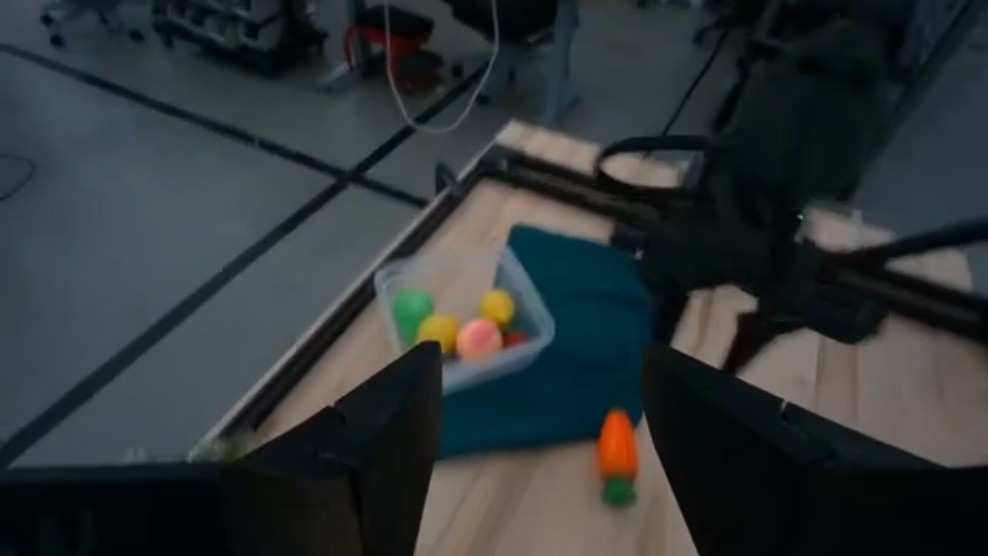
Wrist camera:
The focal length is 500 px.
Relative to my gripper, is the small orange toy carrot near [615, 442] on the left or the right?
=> right
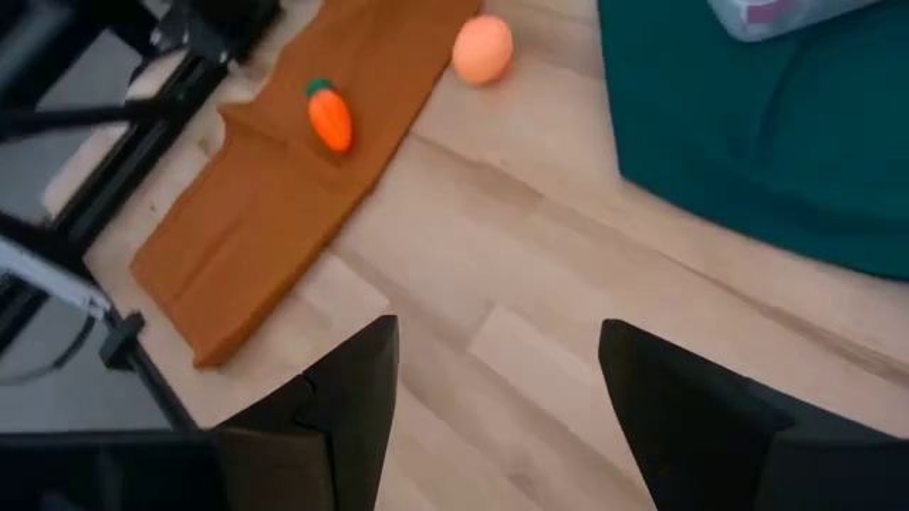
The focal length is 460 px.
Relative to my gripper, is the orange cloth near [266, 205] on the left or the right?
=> left
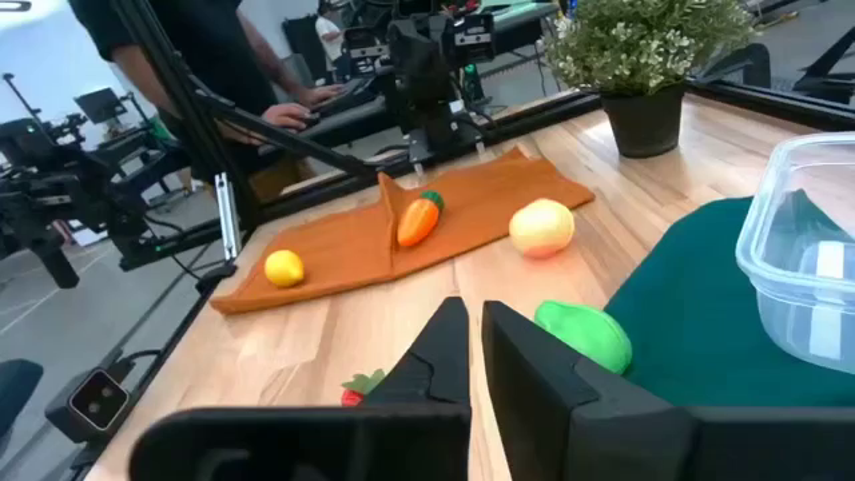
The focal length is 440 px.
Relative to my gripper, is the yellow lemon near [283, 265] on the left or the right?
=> left
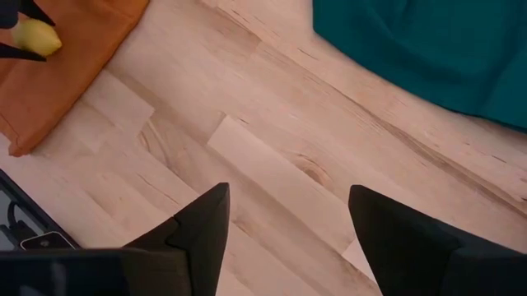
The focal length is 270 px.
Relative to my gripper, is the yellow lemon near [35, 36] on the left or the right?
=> left
